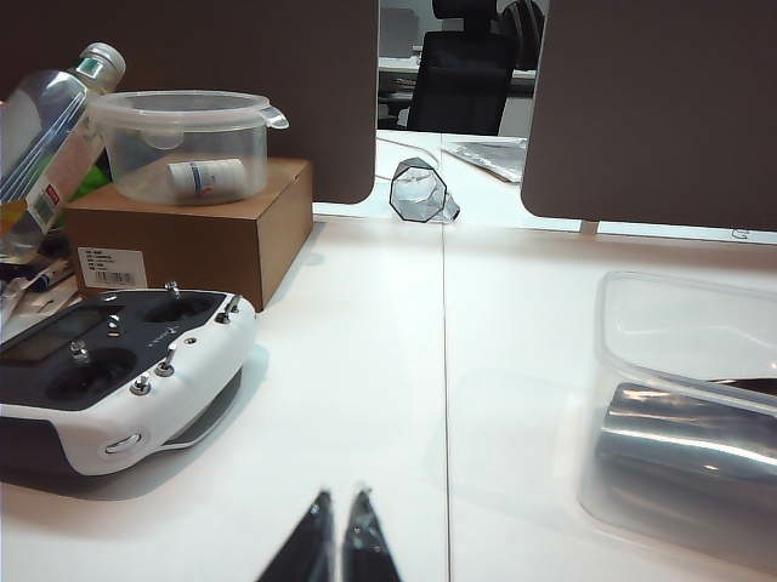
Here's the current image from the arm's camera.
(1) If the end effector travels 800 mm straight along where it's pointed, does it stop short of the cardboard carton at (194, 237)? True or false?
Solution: false
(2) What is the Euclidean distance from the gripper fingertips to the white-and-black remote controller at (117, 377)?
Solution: 26.0 cm
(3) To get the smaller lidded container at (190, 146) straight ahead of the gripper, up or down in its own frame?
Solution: down
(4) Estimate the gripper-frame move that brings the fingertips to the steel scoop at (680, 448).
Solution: 17.6 cm to the right, 16.4 cm down and 18.3 cm forward
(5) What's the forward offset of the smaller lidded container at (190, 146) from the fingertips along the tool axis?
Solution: 40.3 cm
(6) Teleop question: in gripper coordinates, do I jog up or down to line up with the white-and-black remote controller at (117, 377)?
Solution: down
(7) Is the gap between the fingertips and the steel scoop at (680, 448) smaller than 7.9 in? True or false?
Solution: false
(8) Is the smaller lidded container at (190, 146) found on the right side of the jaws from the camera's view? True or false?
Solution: false
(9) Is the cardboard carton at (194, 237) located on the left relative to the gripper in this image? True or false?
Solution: true
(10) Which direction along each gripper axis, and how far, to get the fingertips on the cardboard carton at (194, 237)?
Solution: 16.9 cm to the left, 10.8 cm down and 37.1 cm forward
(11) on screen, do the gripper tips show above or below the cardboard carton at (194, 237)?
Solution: below
